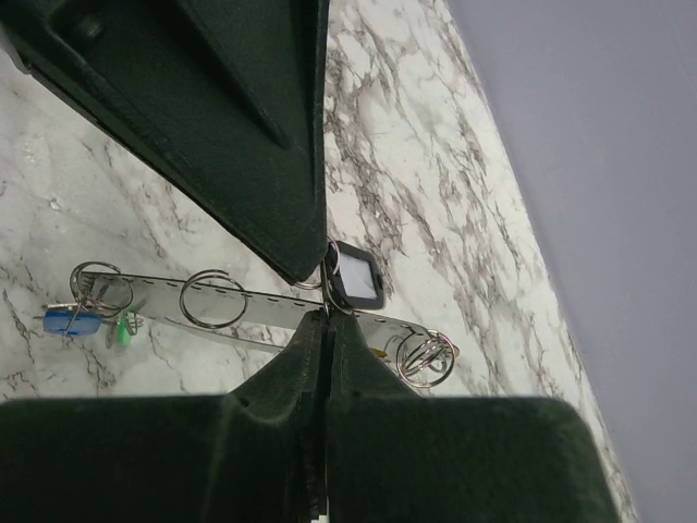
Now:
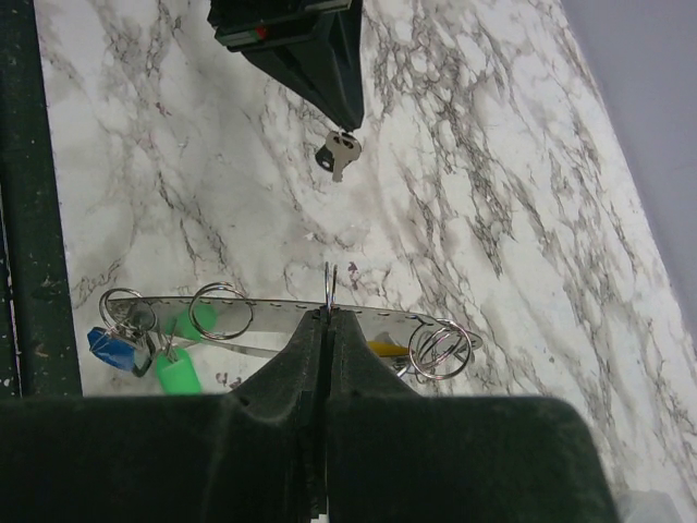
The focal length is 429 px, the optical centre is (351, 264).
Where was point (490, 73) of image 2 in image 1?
[375, 76]
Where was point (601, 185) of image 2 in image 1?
[486, 186]
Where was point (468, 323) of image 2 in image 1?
hidden
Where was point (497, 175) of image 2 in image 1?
[385, 188]
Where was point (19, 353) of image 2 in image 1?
out of view
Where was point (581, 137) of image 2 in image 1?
[466, 139]
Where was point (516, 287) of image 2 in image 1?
[408, 304]
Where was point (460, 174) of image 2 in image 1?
[346, 192]
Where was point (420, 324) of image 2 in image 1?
moved
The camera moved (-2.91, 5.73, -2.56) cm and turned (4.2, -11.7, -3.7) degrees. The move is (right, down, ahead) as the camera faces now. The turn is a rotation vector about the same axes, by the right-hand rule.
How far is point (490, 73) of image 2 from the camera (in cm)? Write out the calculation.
Match in image 1: (375, 76)
Lens distortion: small
Without the rotation = (375, 76) rotated by (-4.2, 11.7, 3.7) degrees = (474, 111)
Disparity in y = 111 - 73 = 38 px
Pixels from centre = 111 - 264 = -153 px
Depth = (focal length × move down - pixels from centre × move ahead) / disparity = (429 × 5.73 - (-153) × (-2.56)) / 38 = (2458.17 - 391.68) / 38 = 2066.49 / 38 = 54.4 cm
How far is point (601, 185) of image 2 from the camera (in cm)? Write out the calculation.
Match in image 1: (486, 186)
Lens distortion: small
Without the rotation = (486, 186) rotated by (-4.2, 11.7, 3.7) degrees = (593, 225)
Disparity in y = 225 - 185 = 40 px
Pixels from centre = 225 - 264 = -39 px
Depth = (focal length × move down - pixels from centre × move ahead) / disparity = (429 × 5.73 - (-39) × (-2.56)) / 40 = (2458.17 - 99.84) / 40 = 2358.33 / 40 = 59.0 cm
